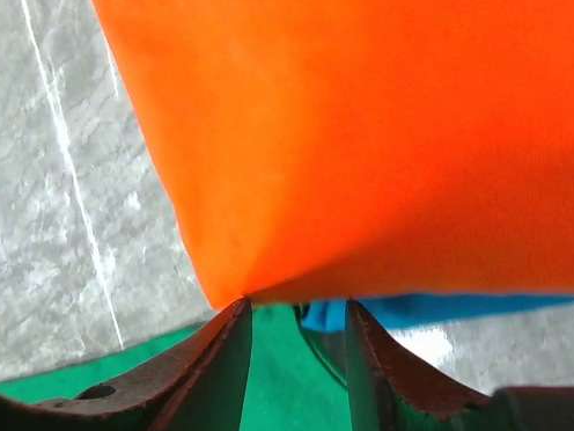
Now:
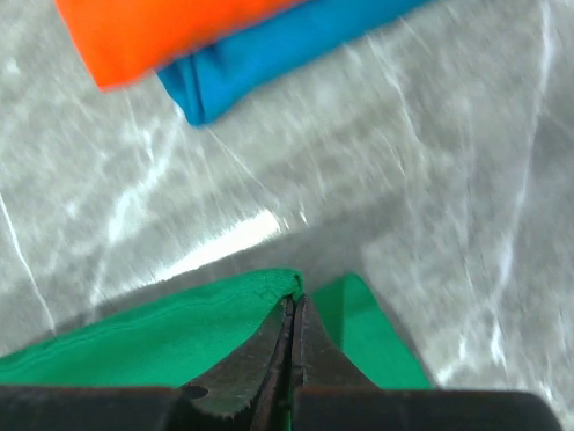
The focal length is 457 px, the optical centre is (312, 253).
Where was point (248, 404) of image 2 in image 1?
on the gripper
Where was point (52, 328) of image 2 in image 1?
out of view
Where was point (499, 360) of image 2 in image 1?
out of view
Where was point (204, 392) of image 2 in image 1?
on the gripper
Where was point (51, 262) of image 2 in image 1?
hidden
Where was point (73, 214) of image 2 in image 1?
hidden
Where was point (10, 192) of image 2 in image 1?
[124, 318]
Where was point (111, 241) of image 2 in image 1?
hidden
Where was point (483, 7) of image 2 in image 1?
out of view
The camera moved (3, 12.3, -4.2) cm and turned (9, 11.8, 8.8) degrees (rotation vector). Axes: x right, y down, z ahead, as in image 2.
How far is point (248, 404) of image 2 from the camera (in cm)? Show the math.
In image 1: it moves with the camera, so can't triangulate
Estimated depth: about 6.6 cm
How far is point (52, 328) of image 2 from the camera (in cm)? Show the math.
In image 1: out of view, so can't triangulate
Estimated depth: about 26.2 cm
